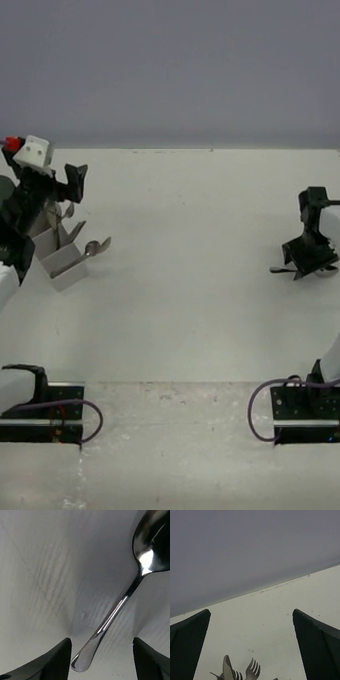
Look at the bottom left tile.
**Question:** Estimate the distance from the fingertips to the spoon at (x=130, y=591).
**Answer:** approx. 2 in

